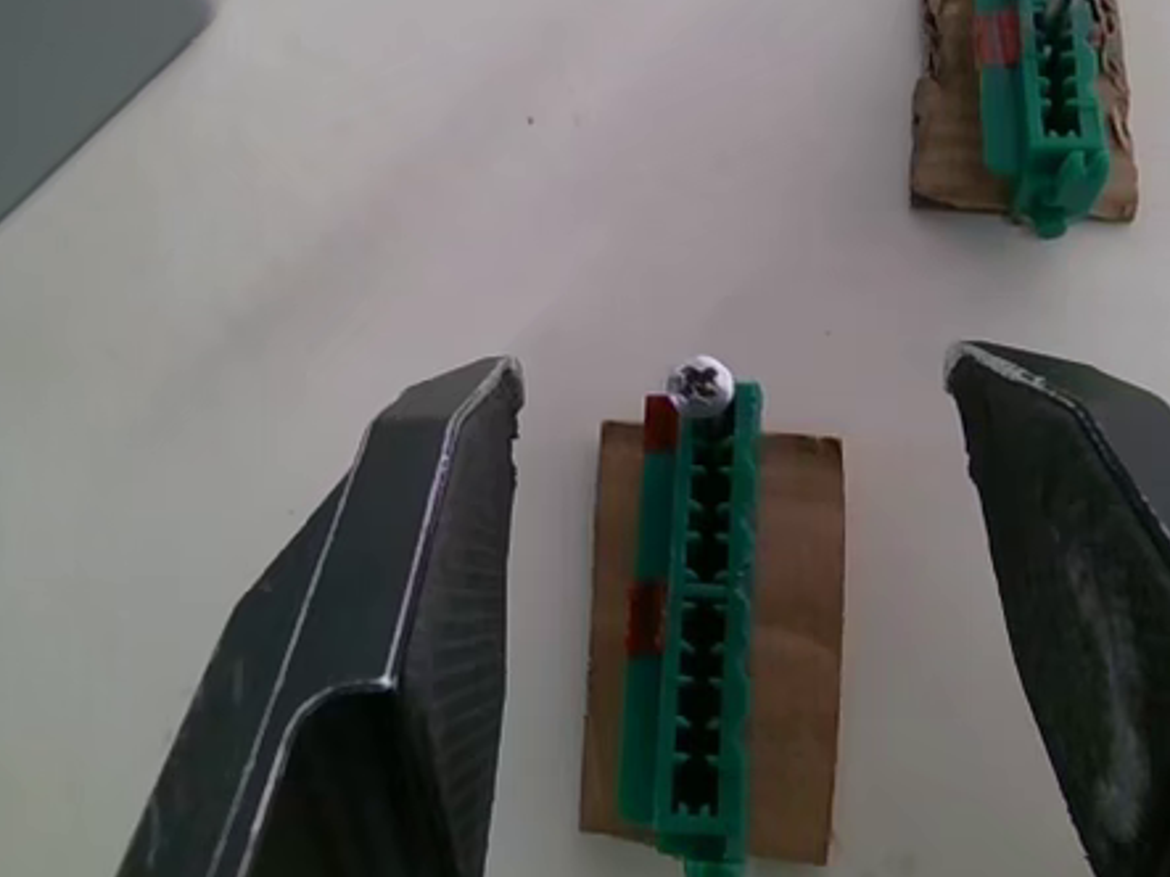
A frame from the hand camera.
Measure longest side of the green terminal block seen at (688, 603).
0.042 m.
